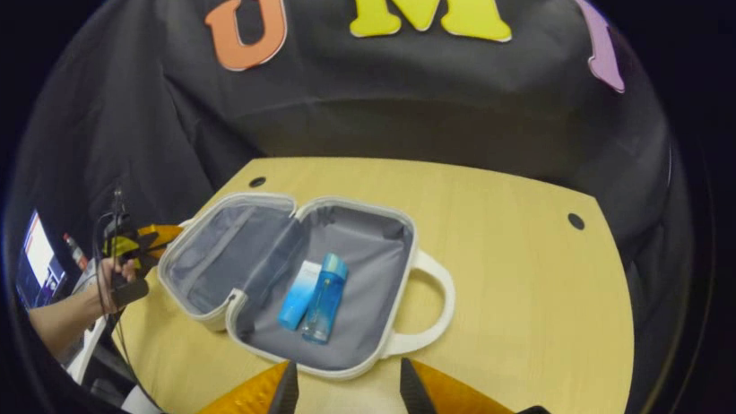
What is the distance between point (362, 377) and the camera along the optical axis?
12.37 inches

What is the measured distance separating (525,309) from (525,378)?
12.3 cm

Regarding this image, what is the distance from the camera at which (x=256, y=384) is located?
96 mm

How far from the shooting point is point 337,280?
408 mm

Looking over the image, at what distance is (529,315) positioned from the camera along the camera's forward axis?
0.371 metres

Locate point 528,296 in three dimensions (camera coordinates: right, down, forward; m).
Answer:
(0.259, 0.143, 0.399)

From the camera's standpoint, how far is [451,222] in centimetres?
55.0

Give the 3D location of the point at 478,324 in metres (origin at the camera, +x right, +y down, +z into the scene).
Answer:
(0.164, 0.181, 0.372)

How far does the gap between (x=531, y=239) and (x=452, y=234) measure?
157 millimetres

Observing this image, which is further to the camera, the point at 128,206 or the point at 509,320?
the point at 128,206

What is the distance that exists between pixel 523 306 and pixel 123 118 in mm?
1049

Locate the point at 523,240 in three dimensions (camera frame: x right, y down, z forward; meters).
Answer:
(0.292, 0.055, 0.496)

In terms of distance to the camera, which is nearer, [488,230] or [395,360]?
[395,360]

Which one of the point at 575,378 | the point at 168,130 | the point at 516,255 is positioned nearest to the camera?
the point at 575,378

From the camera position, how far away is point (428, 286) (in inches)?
16.87

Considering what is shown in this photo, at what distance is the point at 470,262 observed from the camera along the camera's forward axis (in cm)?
46.7

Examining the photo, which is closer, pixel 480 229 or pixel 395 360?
pixel 395 360

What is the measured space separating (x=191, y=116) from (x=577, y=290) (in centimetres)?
97.1

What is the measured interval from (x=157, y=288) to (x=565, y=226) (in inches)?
33.62

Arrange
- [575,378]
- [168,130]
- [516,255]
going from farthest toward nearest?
[168,130] → [516,255] → [575,378]

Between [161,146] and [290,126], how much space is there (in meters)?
0.378

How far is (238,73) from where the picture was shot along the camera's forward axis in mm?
625

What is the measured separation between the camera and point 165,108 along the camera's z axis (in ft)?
2.037
